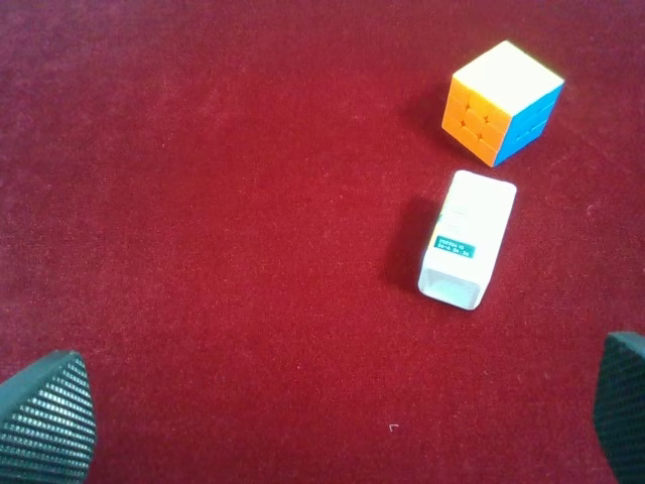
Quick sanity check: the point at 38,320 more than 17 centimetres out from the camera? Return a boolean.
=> True
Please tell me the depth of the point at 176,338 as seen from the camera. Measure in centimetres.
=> 38 centimetres from the camera.
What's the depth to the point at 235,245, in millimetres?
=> I'd say 421 millimetres.
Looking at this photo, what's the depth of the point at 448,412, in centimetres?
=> The camera is 36 centimetres from the point at 448,412.
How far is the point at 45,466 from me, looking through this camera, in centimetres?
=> It's about 10 centimetres away.
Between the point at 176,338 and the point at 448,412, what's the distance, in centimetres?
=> Around 17 centimetres.
